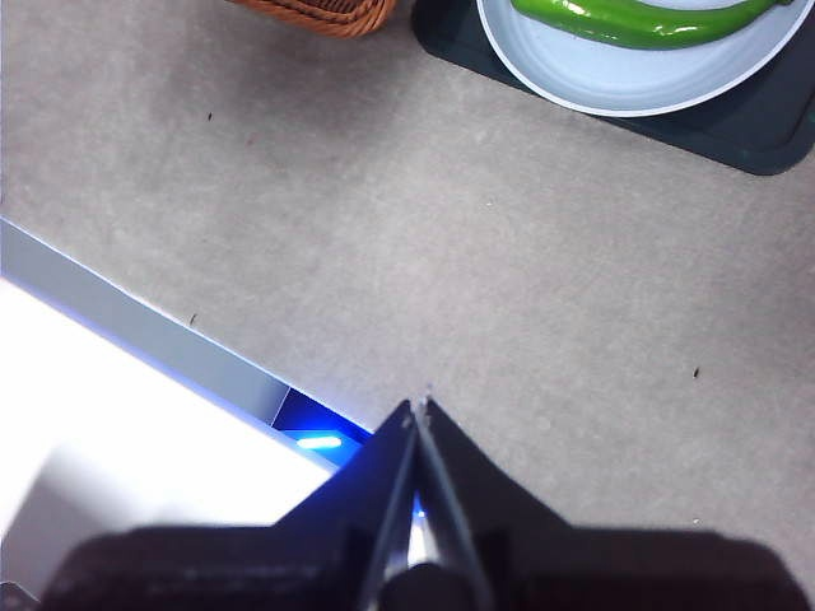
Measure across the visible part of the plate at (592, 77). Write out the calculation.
Real size ~ 14.8 cm
Edges: (501, 58), (769, 58)
Size in the image = 769 - 501 = 268 px
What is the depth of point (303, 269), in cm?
41.0
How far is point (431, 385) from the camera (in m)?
0.38
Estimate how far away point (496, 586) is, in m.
0.06
